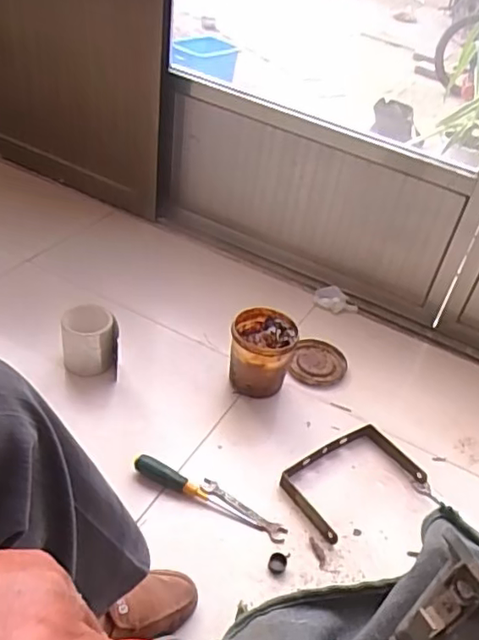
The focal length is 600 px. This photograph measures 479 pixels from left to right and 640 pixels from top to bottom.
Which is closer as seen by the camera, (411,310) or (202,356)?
(202,356)

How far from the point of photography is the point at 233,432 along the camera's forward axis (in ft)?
3.452

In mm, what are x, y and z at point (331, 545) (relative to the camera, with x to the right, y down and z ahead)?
(141, 345, 894)

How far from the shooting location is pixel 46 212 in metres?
1.675

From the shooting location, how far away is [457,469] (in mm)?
1031

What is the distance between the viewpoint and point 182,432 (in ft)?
3.365

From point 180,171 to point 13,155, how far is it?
0.596 metres

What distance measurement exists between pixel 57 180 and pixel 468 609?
1659mm

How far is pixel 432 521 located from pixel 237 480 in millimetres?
451

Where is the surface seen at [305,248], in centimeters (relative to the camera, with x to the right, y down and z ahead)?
(16.3, -17.5, 148.2)

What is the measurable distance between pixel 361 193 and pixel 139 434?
68.1 cm

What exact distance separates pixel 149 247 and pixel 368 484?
34.25 inches

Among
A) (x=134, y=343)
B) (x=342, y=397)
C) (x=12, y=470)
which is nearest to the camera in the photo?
(x=12, y=470)

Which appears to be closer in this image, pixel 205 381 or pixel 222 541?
pixel 222 541

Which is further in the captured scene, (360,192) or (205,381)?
(360,192)

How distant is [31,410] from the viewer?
1.544 feet

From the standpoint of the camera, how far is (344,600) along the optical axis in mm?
535

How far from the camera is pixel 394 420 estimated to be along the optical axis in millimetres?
1106

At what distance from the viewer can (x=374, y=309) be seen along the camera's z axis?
54.03 inches

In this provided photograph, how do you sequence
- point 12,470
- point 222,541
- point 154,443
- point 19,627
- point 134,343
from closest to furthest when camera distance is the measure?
point 19,627, point 12,470, point 222,541, point 154,443, point 134,343

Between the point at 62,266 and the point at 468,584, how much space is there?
1216mm

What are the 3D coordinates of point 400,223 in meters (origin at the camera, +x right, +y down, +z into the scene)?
(0.350, -0.208, 1.292)

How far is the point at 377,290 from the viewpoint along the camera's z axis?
139.1 cm
